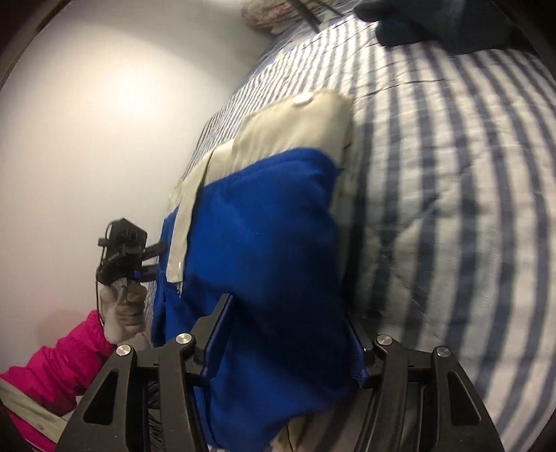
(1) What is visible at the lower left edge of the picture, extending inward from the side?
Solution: A person's arm in a pink sleeve
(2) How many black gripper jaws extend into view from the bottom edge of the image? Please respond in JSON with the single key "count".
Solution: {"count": 2}
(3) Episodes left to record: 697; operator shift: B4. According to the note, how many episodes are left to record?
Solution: 697 episodes
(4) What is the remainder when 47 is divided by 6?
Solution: The remainder is 5
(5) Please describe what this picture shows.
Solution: A blue and cream fabric item lies on a striped bedspread beside a pale wall, with a gripper in the foreground and a person in a pink sleeve holding another device at the left.
(6) What's the camera's distance to point x=426, y=125?
Solution: Around 0.106 m.
(7) Based on this photo, what's the distance between point x=426, y=125 and the quilt at x=451, y=181?
Solution: Around 0.050 m.
(8) Is the camera more than 0.06 m away from point x=442, y=191? Answer yes or no.
Solution: Yes.
